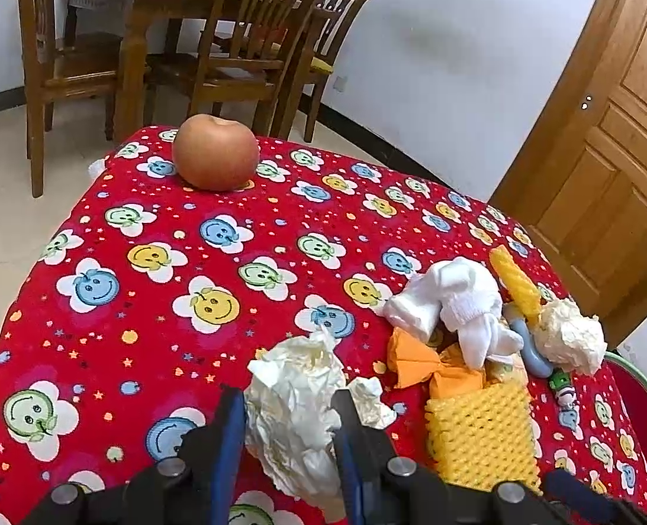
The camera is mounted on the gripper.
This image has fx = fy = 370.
what is distance of the point at <207, 445> to the camera
Measure in centimetres.
about 7.8cm
What's the camera depth reading for the point at <138, 334>? Measure in centimetres.
about 17.3cm
From this vantage point, how far off is the point at <520, 360>? Measure in centimetres.
about 23.5cm
Taking 65cm as the threshold, is the point at <469, 67> beyond it from the camera?
yep
Tell me how far into the scene the point at <450, 28> sits, measured from the camera. Measure in centimetres.
about 149.2cm
In this picture, how far from the camera is the point at <322, 13>? Measure in centimetres.
about 117.4cm
distance from the point at <520, 360> to the point at <138, 334>? Measure in centimetres.
about 25.5cm
